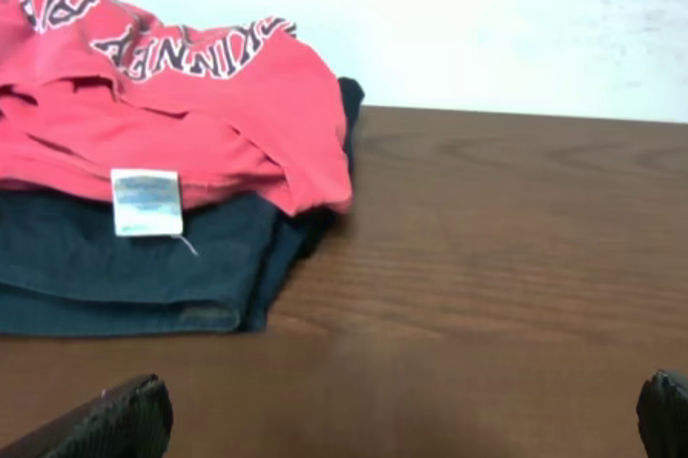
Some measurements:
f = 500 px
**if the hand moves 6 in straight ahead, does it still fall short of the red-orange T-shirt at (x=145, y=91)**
yes

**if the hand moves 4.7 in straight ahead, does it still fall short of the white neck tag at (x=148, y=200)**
yes

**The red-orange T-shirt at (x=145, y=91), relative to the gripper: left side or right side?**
left

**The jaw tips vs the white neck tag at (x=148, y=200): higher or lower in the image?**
lower

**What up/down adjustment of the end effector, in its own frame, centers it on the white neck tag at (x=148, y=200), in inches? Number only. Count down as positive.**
1.3

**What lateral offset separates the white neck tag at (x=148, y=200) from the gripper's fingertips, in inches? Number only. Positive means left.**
5.4

